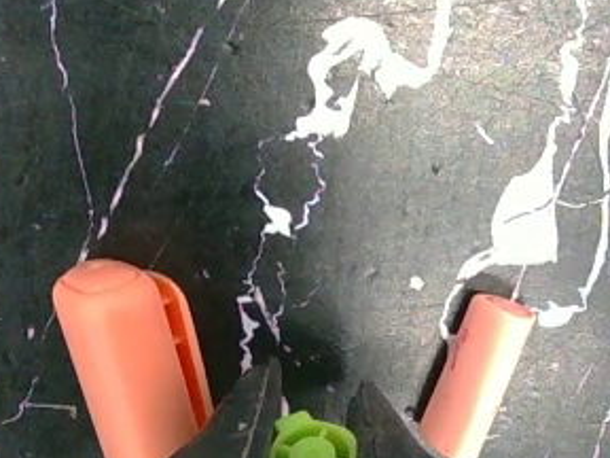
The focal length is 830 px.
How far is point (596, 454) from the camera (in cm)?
17.1
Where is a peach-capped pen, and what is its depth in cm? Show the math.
Location: (126, 321)
Edges: (81, 383), (198, 345)
Size in pixels = √((198 − 81)² + (383 − 345)²) = 123 px
True size ≈ 2.0 cm
Depth = focal length × true size / size in pixels = 830 × 2.0 / 123 = 13.5 cm
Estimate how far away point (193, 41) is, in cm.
13.7
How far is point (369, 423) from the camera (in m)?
0.115
